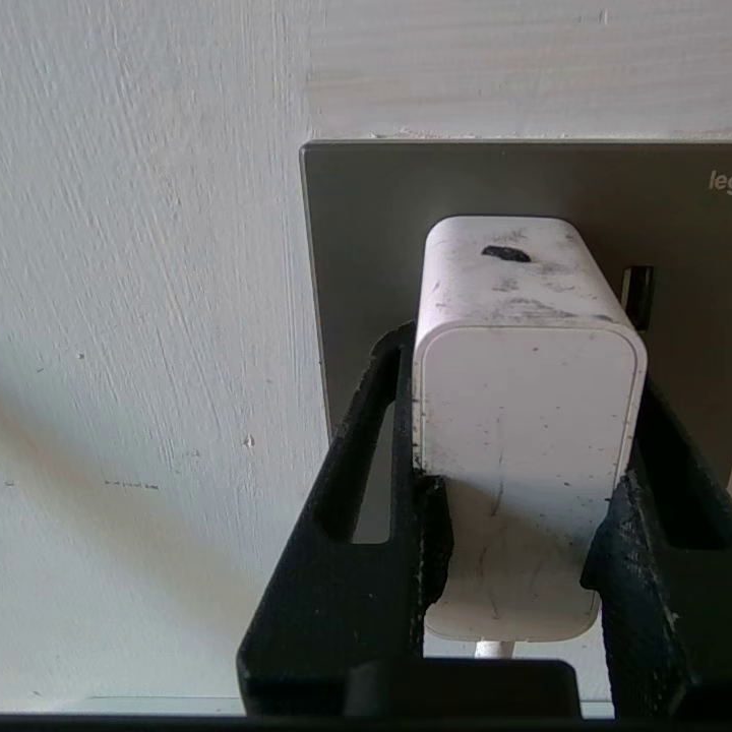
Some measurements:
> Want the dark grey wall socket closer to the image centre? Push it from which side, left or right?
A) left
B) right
B) right
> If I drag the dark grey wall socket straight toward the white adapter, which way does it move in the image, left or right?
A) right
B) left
B) left
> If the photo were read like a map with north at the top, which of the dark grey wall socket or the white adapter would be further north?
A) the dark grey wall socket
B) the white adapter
A) the dark grey wall socket
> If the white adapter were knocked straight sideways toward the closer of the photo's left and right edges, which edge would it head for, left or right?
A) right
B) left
A) right
